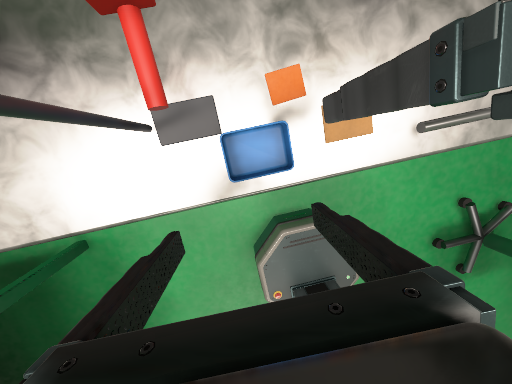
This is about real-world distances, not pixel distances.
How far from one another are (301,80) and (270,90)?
5.4 cm

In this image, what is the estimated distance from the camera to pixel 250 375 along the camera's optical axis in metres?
0.050

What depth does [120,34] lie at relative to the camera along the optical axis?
1.006 feet

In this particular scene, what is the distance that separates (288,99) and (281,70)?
0.148 ft

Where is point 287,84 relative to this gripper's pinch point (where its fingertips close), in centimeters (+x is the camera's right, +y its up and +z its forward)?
(6.0, 21.2, 13.9)

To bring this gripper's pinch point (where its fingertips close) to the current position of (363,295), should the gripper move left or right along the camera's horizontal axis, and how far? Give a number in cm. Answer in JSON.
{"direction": "right", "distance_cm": 4.2}

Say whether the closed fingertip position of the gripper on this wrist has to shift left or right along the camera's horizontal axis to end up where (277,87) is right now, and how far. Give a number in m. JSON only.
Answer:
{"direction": "right", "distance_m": 0.043}

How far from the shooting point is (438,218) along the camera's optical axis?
1443 mm

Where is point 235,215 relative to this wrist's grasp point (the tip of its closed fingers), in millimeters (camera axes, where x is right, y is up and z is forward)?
(-118, -108, 1078)

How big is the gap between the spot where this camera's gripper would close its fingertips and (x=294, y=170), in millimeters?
207

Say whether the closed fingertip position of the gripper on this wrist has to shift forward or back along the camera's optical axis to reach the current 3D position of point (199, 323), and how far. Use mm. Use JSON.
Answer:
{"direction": "back", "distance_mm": 136}

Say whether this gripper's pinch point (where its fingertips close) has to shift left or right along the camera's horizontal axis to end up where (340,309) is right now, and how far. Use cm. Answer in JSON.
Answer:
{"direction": "right", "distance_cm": 3.4}

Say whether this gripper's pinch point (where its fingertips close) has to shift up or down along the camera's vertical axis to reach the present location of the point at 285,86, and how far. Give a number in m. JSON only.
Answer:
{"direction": "up", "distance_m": 0.209}

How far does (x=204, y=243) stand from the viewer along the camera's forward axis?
130.4cm

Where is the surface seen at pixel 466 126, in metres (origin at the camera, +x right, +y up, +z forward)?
(0.399, 0.124, 0.397)

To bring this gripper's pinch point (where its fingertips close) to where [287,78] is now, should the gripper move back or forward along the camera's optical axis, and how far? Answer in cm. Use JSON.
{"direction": "forward", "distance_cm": 13.7}

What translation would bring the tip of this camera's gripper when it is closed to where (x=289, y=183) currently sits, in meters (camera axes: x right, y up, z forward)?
(0.070, 0.051, 0.181)

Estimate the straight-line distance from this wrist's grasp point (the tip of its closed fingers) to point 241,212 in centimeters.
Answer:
108.4

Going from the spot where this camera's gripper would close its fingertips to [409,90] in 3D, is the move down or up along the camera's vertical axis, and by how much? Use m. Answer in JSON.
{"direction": "up", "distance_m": 0.082}

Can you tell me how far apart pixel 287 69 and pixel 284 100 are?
47 millimetres
